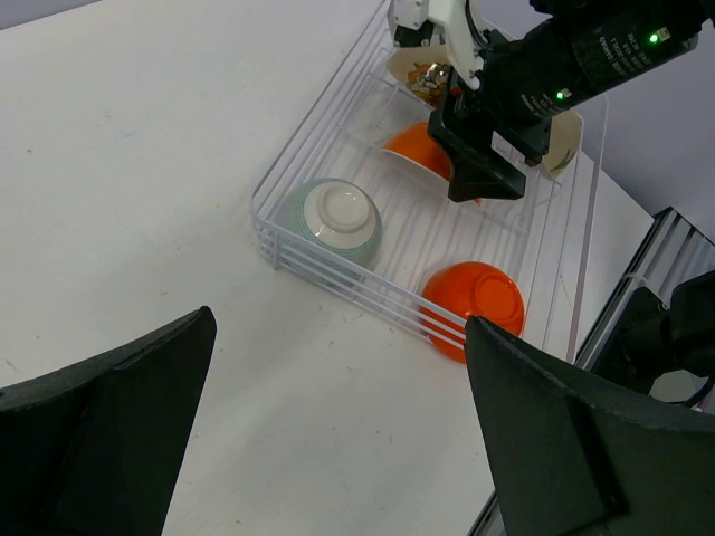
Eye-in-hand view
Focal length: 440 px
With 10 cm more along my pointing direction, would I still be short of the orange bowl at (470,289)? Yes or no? Yes.
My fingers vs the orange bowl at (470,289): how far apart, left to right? 11.4 cm to the right.
